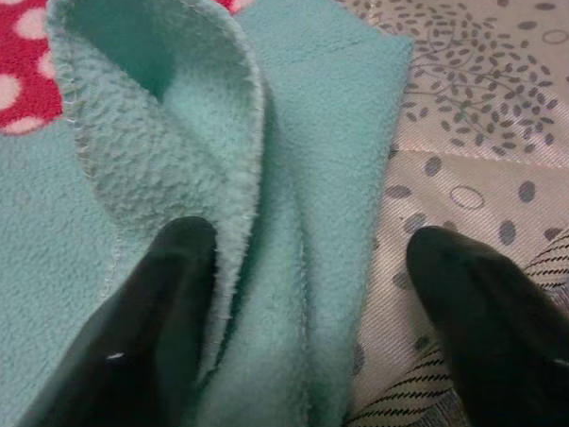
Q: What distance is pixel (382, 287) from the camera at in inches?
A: 4.1 inches or so.
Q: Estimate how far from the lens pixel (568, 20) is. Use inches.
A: Estimated at 6.0 inches.
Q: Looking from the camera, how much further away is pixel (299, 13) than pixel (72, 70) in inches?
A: 3.0 inches, approximately.
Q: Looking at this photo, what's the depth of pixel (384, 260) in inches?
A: Estimated at 4.3 inches.
